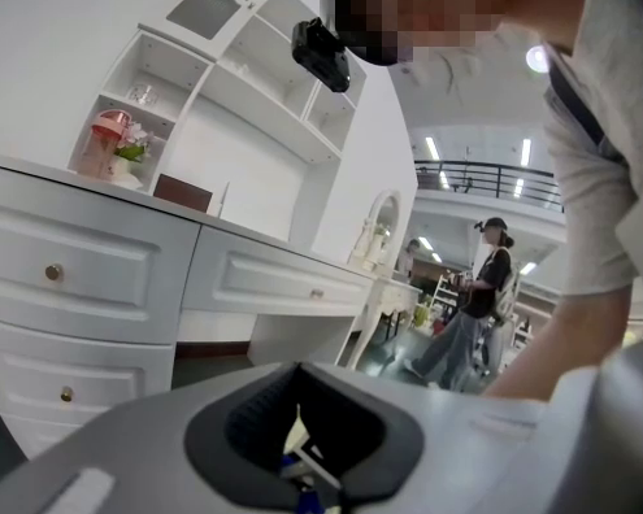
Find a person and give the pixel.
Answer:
[477,299]

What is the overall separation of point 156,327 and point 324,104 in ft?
4.159

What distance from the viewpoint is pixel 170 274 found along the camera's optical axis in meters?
0.240

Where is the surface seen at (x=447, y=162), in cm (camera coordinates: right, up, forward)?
(312.0, 229.3, 418.9)

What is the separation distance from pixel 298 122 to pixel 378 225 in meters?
1.212

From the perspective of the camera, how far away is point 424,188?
14.990 feet

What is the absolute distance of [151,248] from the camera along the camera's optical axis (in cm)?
21.2

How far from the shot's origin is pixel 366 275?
66.0cm

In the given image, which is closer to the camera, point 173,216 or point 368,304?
point 173,216

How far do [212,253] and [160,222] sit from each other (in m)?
0.094

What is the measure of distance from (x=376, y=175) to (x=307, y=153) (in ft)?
2.813

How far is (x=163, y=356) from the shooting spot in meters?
0.246

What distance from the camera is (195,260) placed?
0.868 feet

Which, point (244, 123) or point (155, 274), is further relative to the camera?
point (244, 123)

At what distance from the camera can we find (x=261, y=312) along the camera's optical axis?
1.256 feet

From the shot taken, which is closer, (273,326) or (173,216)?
(173,216)

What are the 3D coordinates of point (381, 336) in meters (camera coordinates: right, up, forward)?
(0.794, -1.025, 2.389)

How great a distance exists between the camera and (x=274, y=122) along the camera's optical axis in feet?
2.518
